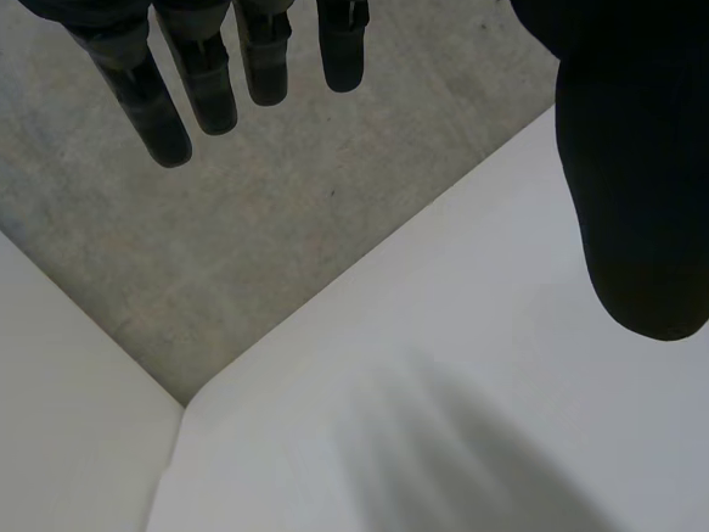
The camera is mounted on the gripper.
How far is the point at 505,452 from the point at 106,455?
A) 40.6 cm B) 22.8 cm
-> A
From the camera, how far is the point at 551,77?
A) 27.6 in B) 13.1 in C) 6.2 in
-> A
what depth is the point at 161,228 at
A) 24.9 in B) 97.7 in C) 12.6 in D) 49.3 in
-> A
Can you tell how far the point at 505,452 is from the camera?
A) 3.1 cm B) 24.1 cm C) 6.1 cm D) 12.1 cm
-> B
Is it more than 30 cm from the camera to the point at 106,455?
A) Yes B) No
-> A
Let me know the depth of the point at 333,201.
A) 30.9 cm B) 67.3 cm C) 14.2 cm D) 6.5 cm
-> B
